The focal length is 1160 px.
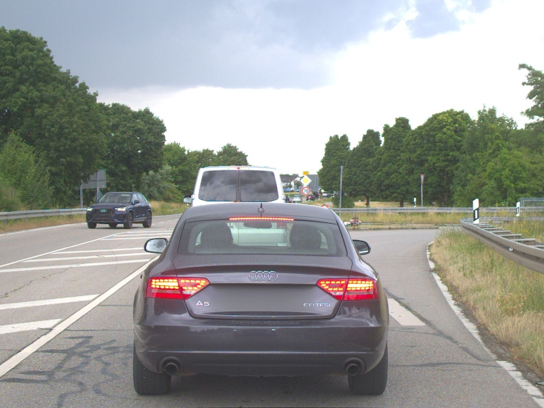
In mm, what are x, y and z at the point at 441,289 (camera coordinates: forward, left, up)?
(17634, -2562, -1289)

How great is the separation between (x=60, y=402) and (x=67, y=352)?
2.51 m

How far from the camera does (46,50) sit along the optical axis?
73958 millimetres

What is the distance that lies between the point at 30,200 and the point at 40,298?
126 ft

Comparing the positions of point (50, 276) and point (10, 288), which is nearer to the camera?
point (10, 288)

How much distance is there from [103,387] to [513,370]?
11.4 ft

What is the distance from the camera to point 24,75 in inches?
2889

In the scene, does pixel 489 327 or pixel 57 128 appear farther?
pixel 57 128

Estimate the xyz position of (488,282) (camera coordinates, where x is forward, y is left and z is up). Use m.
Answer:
(16.56, -3.08, -1.11)

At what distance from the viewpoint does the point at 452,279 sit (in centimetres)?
1960

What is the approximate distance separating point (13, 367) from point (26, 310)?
4.65 meters

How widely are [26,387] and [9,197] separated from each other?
44.7 meters

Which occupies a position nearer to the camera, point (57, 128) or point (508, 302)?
point (508, 302)

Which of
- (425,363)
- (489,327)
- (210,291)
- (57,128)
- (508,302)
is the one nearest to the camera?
(210,291)

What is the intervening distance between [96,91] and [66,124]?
4252 mm

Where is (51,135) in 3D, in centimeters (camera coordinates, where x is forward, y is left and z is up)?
(7335, 1388, 428)

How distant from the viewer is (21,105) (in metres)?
72.5

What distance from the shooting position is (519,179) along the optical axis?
71669 millimetres

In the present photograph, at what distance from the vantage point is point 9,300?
52.0 feet

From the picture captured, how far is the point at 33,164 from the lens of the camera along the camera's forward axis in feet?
197

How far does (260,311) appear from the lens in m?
7.54

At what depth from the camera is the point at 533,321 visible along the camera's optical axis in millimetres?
11722

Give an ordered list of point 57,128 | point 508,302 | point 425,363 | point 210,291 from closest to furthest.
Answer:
point 210,291 → point 425,363 → point 508,302 → point 57,128
